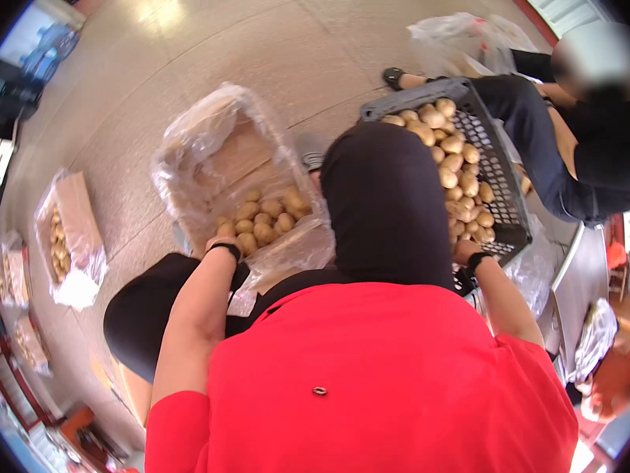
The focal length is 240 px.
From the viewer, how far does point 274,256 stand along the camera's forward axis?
525mm

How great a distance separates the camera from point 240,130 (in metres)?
0.654

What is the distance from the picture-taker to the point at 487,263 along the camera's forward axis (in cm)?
39.9

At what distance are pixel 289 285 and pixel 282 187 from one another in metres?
0.358

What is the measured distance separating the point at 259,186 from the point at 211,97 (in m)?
0.301

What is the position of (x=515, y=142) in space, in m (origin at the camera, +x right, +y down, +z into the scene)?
(0.569, -0.272, 0.471)

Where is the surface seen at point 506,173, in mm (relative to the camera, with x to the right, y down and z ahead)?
(505, -169, 477)

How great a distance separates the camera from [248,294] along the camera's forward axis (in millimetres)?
553

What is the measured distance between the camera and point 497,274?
0.363m

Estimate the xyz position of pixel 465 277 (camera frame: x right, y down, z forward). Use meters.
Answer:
(0.354, 0.096, 0.486)

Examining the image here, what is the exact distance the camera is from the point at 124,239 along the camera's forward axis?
708 millimetres

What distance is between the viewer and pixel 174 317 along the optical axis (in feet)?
0.927

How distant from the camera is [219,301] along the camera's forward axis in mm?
350

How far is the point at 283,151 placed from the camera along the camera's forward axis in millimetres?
520
